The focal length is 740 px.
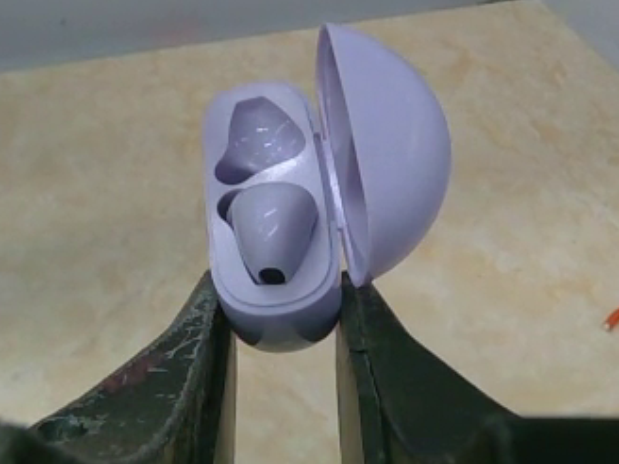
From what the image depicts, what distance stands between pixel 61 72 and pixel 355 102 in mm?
608

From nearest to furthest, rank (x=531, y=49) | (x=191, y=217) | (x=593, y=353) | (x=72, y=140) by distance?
1. (x=593, y=353)
2. (x=191, y=217)
3. (x=72, y=140)
4. (x=531, y=49)

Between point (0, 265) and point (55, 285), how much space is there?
44 millimetres

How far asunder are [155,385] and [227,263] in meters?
0.03

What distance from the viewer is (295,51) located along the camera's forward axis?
713 millimetres

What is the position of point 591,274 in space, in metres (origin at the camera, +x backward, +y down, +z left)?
(-0.556, 0.032, -0.212)

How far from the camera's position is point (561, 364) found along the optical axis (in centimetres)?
50.0

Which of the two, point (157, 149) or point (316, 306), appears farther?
point (157, 149)

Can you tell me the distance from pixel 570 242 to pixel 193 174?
301 millimetres

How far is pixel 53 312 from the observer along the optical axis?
492mm

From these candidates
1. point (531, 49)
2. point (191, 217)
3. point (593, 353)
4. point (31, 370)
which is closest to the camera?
point (31, 370)

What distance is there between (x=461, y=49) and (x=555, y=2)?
0.18m

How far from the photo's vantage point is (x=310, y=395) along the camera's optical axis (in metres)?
0.47

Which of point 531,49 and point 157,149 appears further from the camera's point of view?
point 531,49

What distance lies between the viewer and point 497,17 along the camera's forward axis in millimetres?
791

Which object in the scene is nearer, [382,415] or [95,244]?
[382,415]

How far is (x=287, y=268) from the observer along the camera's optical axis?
111 millimetres

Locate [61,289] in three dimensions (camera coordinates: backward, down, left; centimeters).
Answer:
(-50.4, 3.8, 16.8)

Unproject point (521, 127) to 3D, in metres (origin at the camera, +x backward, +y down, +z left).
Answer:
(-0.667, -0.096, -0.193)

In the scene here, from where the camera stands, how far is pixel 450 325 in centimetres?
51.3

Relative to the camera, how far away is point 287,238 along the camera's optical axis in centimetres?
11.1

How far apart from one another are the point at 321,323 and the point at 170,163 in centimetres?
49.8

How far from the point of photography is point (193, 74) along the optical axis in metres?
0.68
